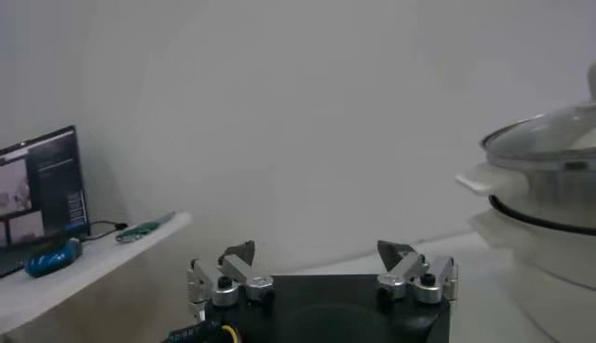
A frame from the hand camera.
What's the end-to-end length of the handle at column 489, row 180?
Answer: 7.6 cm
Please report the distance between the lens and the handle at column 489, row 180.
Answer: 31.3 cm
